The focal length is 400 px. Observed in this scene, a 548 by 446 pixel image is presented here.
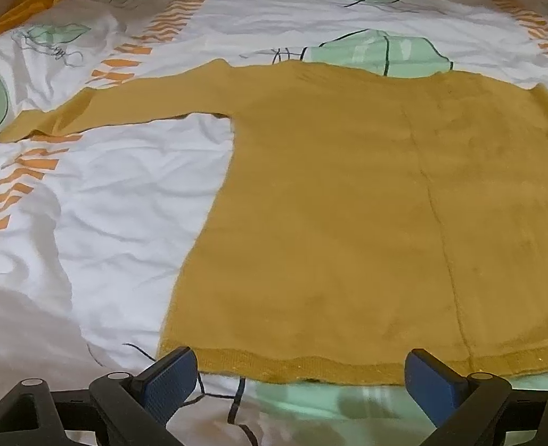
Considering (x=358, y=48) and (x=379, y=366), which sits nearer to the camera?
(x=379, y=366)

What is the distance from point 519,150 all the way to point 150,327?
42.8 centimetres

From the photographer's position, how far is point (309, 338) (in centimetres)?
25.7

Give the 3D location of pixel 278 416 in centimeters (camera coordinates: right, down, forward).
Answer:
(0.2, 11.7, 22.2)

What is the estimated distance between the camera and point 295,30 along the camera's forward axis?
0.667 meters

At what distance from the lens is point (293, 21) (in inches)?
28.23

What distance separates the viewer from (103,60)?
62.7cm

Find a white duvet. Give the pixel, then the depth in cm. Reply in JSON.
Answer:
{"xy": [93, 206], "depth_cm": 36.8}

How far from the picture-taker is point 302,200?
35.3 centimetres

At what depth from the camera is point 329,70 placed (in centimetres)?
55.2

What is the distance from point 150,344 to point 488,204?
1.040ft

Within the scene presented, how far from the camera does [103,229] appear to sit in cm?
34.5

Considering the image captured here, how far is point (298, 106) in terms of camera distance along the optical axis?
475 millimetres

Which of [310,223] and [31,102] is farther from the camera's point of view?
[31,102]

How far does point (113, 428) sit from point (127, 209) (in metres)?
0.311

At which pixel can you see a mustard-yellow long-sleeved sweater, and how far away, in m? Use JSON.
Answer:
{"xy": [360, 206], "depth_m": 0.346}

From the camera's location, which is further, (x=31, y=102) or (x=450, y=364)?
(x=31, y=102)

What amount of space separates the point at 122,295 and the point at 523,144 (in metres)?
0.461

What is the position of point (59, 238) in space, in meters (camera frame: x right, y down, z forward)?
(-0.201, 0.010, 0.334)
